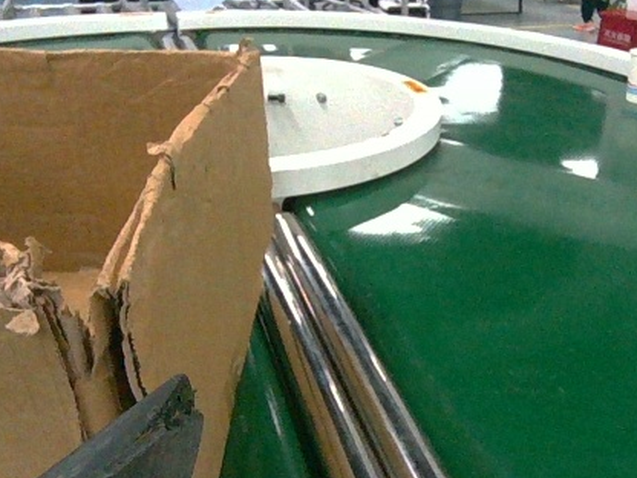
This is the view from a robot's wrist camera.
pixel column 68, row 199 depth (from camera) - 20.3 inches
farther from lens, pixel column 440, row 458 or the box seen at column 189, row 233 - Pixel column 440, row 458
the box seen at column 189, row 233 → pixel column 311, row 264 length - 12.5 inches
